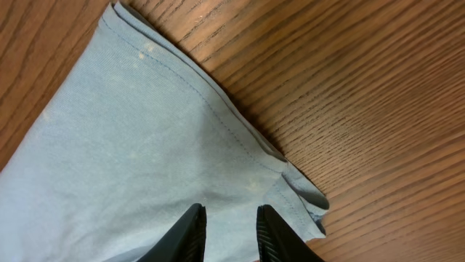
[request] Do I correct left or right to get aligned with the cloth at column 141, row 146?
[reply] left
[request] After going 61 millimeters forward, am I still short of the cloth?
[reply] Yes
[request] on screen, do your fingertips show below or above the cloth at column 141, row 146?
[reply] Below
